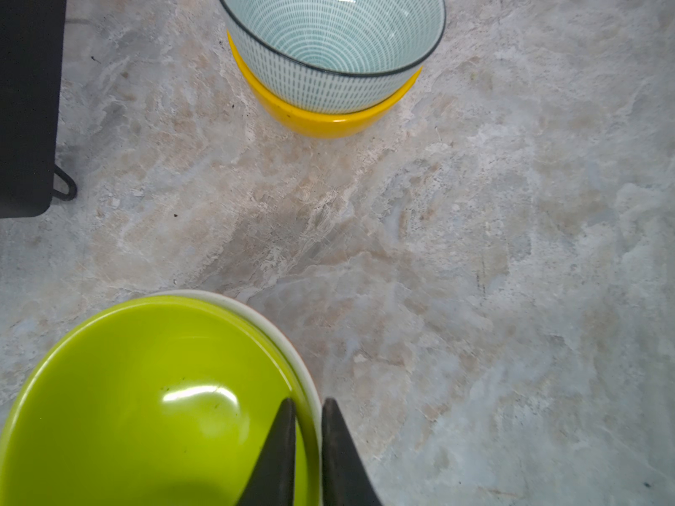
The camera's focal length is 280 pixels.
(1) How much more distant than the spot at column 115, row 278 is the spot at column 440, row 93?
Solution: 5.6 centimetres.
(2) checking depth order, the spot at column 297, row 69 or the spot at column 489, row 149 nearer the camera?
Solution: The spot at column 297, row 69.
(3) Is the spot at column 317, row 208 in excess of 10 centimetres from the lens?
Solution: Yes.
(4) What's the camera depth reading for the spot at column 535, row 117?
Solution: 24.4 centimetres.
